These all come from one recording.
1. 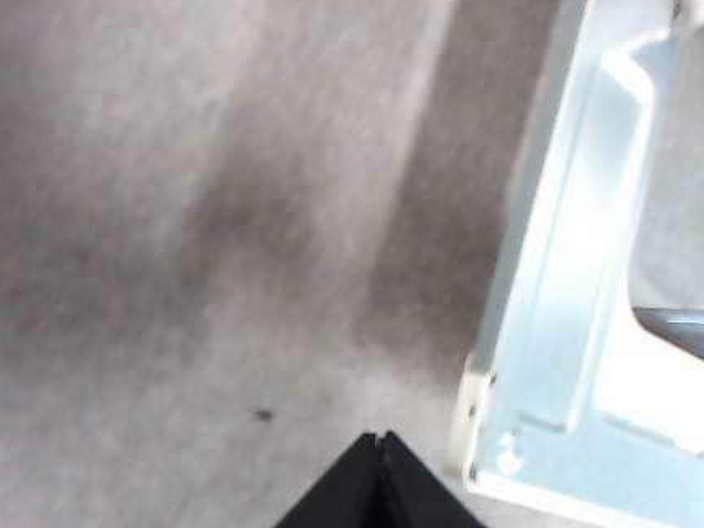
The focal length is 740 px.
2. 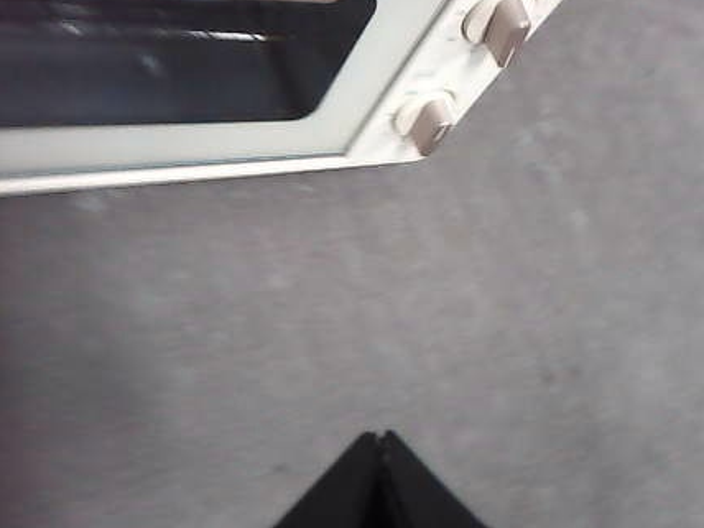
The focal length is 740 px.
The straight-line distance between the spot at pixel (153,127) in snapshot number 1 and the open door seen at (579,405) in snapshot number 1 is 98 mm.
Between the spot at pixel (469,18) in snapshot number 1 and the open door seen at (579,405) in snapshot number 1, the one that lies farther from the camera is the spot at pixel (469,18) in snapshot number 1.
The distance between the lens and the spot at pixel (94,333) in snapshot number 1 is 142 mm.
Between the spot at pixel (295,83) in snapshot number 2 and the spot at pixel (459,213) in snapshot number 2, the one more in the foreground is the spot at pixel (295,83) in snapshot number 2.
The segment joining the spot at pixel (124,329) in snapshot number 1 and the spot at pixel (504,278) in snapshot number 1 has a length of 73 mm.
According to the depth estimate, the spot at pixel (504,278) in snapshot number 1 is 132 mm from the camera.
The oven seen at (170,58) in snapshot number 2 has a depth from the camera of 322 mm.
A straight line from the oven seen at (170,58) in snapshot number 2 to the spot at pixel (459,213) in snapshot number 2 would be 246 mm long.
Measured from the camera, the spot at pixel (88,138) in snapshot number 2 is 352 mm away.
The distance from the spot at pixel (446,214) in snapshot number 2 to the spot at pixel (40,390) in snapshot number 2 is 277 mm.
